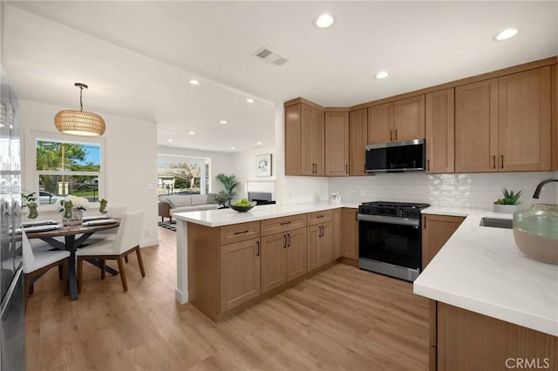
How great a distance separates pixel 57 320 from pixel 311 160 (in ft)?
10.8

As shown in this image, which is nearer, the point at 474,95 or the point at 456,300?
the point at 456,300

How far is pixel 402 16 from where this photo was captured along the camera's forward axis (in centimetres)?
170

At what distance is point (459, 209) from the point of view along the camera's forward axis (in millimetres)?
2906

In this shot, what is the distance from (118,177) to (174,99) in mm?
1949

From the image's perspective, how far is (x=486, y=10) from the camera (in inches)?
64.8

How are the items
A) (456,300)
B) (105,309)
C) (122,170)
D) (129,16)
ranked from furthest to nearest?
1. (122,170)
2. (105,309)
3. (129,16)
4. (456,300)

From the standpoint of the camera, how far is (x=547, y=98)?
7.64 feet

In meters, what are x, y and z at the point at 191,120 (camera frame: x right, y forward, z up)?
(-1.74, 4.67, 1.29)

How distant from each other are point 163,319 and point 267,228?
4.09ft

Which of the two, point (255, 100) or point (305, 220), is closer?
point (305, 220)

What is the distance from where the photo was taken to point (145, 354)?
5.62 feet

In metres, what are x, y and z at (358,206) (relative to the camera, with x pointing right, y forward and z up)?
(1.11, 3.28, -0.30)

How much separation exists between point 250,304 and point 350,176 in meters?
2.53

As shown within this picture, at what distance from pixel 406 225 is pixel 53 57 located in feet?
13.6

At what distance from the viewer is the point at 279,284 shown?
2584 mm

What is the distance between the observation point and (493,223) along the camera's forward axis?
7.21 ft

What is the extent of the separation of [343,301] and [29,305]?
125 inches

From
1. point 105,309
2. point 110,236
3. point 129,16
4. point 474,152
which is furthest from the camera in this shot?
point 110,236

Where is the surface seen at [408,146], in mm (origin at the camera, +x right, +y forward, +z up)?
(1718, 3117, 515)

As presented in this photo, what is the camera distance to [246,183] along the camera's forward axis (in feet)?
30.3

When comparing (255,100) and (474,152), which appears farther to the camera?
(255,100)

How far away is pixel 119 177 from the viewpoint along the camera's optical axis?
168 inches
